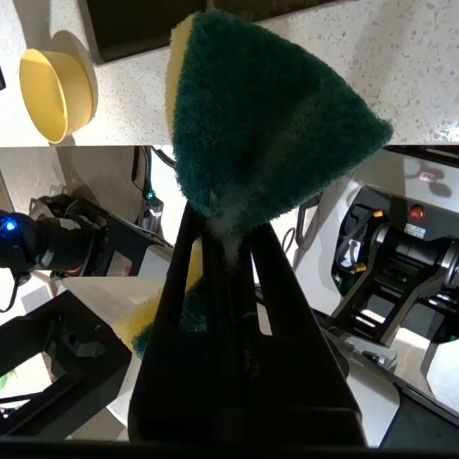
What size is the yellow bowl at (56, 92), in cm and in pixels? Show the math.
True size ≈ 10.3 cm
Endpoints: (43, 51), (70, 134)
Size in pixels = sqrt((70 - 43)^2 + (134 - 51)^2) = 87 px
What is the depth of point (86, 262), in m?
0.690
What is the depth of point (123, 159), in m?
2.091
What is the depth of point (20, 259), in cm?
59.2
